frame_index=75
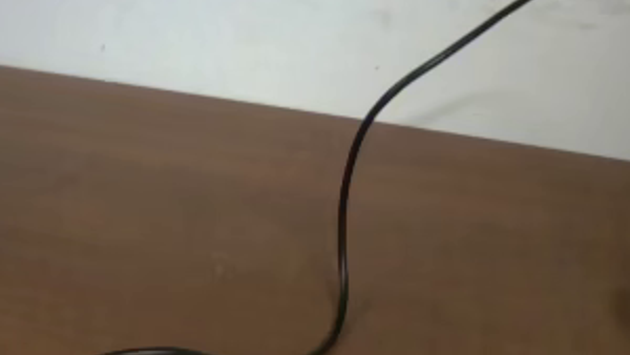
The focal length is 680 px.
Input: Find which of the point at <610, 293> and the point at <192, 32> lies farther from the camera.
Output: the point at <192, 32>
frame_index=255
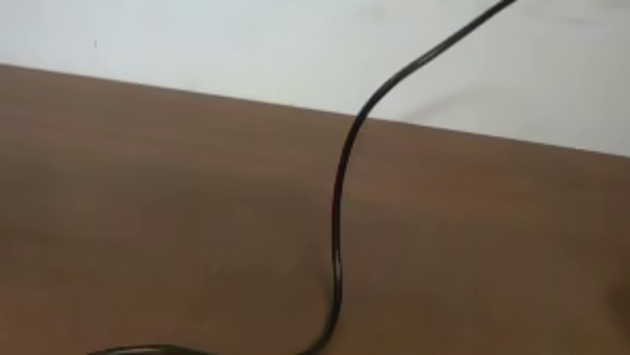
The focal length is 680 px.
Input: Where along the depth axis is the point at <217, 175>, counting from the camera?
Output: 522 millimetres
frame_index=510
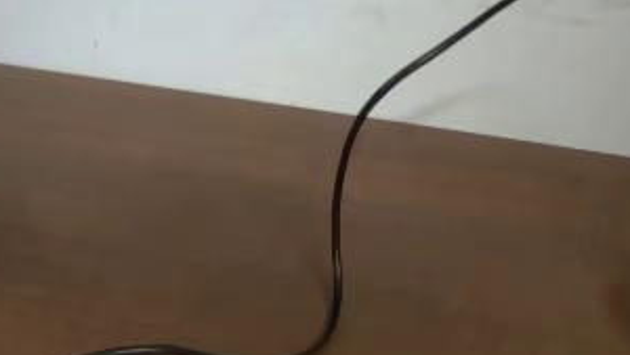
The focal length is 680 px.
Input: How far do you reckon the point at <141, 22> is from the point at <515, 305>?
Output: 429 millimetres
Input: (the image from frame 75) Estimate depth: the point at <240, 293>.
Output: 402 millimetres
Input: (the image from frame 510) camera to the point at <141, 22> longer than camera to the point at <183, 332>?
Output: yep
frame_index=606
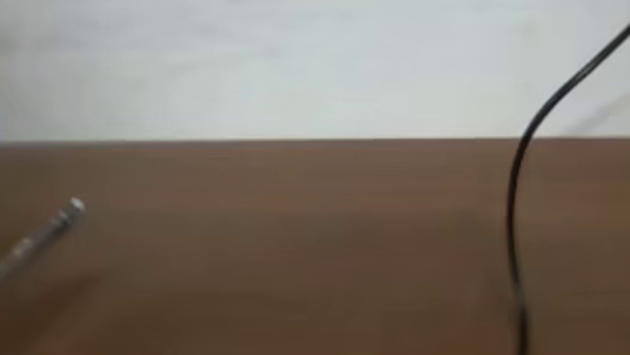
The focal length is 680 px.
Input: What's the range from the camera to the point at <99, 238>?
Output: 579 millimetres
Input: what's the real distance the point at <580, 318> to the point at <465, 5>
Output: 304 millimetres
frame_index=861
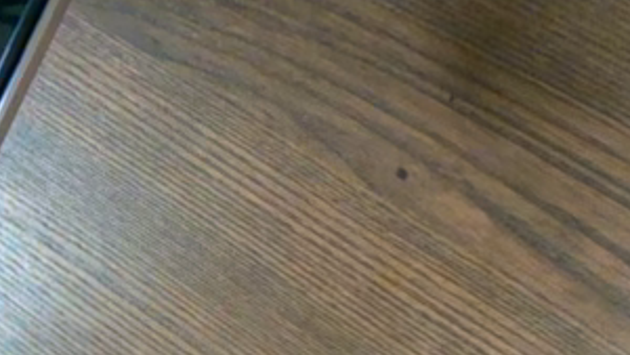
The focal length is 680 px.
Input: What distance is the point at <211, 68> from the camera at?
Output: 190 millimetres
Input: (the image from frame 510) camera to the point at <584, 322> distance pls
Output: 388 millimetres
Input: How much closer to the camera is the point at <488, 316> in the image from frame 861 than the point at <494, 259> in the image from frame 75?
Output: 275 millimetres
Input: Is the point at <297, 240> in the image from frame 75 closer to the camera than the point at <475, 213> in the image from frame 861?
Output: nope
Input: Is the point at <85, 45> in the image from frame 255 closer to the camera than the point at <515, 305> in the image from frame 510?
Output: nope
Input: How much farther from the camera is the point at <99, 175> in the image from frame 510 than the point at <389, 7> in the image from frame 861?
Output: 334 millimetres
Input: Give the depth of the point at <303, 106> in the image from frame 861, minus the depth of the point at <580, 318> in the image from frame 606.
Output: -195 millimetres
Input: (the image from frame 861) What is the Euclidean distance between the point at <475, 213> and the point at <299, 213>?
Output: 46 millimetres
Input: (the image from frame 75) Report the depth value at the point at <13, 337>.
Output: 360 millimetres
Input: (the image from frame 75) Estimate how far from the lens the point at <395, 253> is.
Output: 445 millimetres
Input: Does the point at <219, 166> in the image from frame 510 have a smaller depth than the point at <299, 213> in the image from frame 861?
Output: nope
